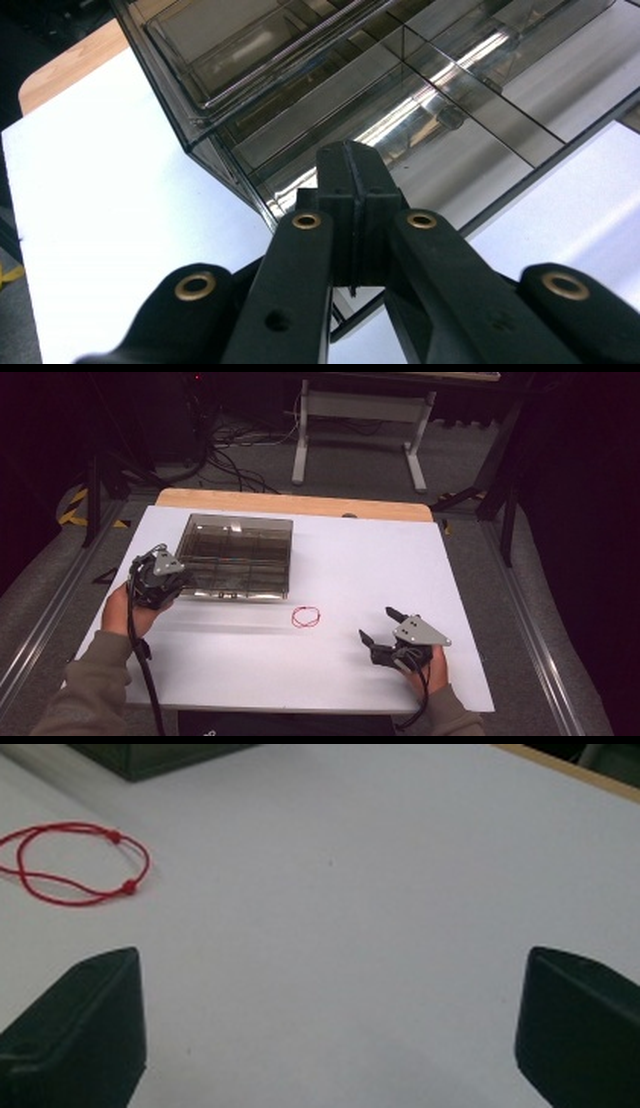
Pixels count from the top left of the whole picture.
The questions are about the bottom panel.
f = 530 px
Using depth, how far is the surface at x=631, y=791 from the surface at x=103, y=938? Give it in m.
0.432 m

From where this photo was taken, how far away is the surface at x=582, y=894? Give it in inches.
10.3 in

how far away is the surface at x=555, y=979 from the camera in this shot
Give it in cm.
8.9 cm

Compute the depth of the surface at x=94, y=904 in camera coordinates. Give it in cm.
18.9 cm

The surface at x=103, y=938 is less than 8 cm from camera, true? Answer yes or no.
no

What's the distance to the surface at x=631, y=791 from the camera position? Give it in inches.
17.4 in

